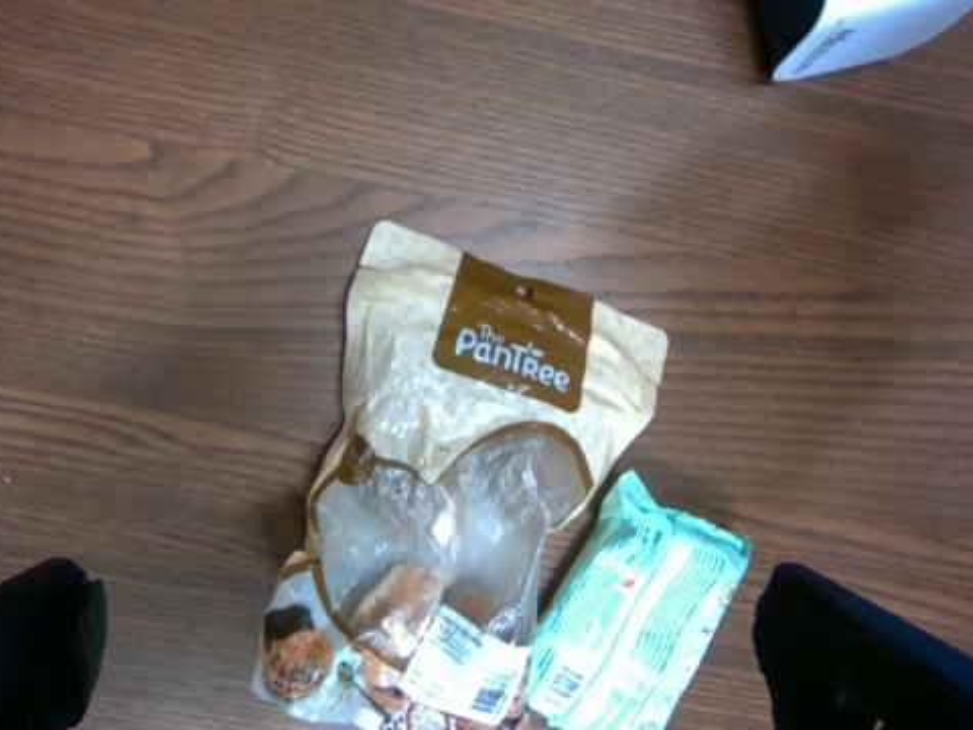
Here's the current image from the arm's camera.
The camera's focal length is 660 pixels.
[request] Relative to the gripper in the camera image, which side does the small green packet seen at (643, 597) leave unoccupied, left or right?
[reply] left
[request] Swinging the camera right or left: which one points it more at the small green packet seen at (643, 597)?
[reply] right
